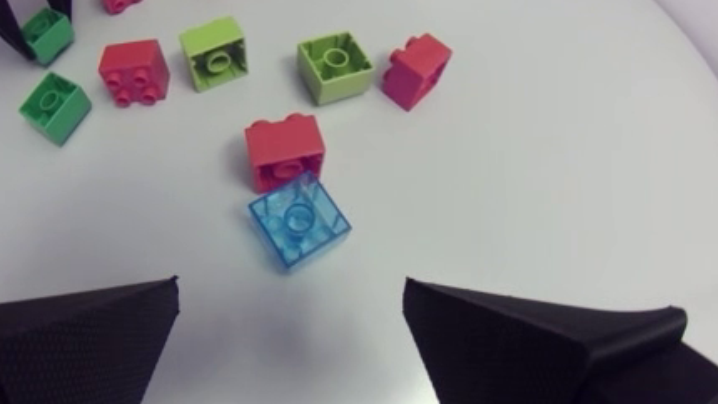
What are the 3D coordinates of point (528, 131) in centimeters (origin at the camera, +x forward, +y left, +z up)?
(22.5, -11.0, 4.4)

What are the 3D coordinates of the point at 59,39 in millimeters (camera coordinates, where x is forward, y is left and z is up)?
(173, 190, 108)

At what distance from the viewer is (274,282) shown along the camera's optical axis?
0.540ft

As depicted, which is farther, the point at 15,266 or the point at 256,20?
the point at 256,20

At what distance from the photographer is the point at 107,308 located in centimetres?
6.0

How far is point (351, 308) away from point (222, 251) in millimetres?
64

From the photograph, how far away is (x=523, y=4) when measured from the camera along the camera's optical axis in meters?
0.283

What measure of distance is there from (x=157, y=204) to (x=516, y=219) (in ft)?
0.619

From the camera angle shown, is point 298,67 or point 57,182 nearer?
point 57,182

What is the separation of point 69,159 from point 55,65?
0.272 feet

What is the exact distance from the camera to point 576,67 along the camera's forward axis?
26.4cm

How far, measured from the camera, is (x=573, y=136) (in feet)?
0.765

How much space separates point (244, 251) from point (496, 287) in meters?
0.126

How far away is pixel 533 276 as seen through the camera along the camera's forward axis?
0.189 meters

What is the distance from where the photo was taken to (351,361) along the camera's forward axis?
0.158 meters

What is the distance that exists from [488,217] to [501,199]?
0.050ft

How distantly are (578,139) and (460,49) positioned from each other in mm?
104

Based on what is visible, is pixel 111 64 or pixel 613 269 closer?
pixel 111 64

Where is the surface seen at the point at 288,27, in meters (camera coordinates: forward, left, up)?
(0.221, 0.042, 0.111)

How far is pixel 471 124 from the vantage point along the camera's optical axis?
0.217 meters

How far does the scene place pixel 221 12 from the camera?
0.218 metres
